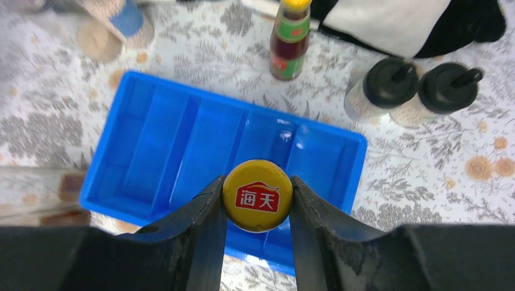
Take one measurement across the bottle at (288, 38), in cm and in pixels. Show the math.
Physical span: about 4.6 cm
Edge pixels: (271, 38), (308, 40)
Apparent span = sqrt((308 - 271)^2 + (40 - 38)^2) = 37 px
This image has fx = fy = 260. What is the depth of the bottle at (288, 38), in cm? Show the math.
Distance from the camera = focal length * physical span / apparent span = 260 * 4.6 / 37 = 32.3 cm
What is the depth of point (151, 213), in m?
0.369
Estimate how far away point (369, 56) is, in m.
0.439
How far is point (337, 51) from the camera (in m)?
0.442
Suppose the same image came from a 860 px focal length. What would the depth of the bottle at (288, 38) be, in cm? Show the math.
Distance from the camera = focal length * physical span / apparent span = 860 * 4.6 / 37 = 106.9 cm
